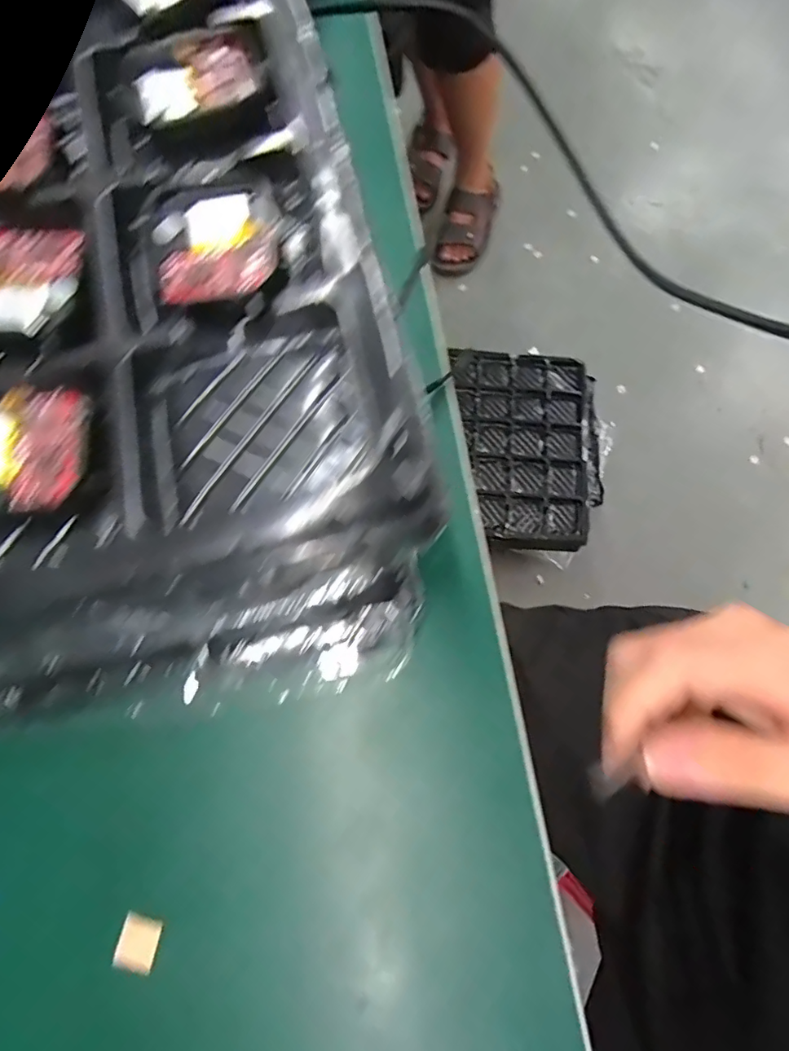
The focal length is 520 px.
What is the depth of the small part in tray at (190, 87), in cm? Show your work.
Opposite edges: (138, 104), (260, 67)
Real size ≈ 4.3 cm
Size in the image = √((260 - 138)² + (104 - 67)²) = 127 px
Distance from the camera = focal length × real size / size in the image = 520 × 4.3 / 127 = 17.6 cm
